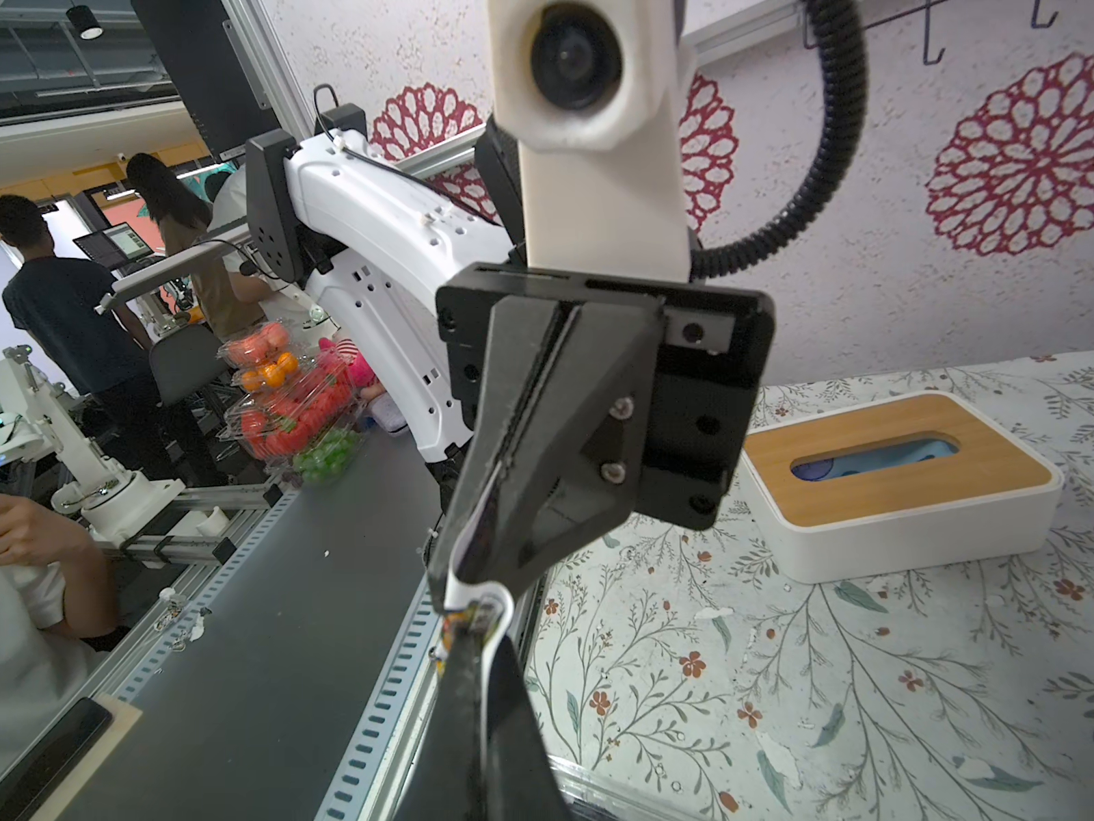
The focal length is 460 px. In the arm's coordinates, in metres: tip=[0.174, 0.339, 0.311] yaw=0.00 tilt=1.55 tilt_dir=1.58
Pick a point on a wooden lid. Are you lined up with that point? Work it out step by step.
Wooden lid: pixel (897, 468)
Where the gripper would land if lowered straight down: below the picture
Error right in the picture ≈ 0.270 m
Error up in the picture ≈ 0.242 m
Picture right, in the arm's axes = (cos(yaw), sin(yaw)) = (cos(0.00), sin(0.00)) = (1.000, 0.000)
Picture up, in the arm's axes = (-sin(yaw), cos(yaw)) = (0.000, 1.000)
Move = error right · picture right + error up · picture up = 0.270 · (1.000, 0.000) + 0.242 · (0.000, 1.000) = (0.270, 0.242) m
Target = tip + move = (0.174, 0.339) + (0.270, 0.242) = (0.444, 0.581) m
Length of the move = √(0.270² + 0.242²) = 0.363 m
Lined up (within 0.02 m)? 0.363 ≥ 0.02, so no
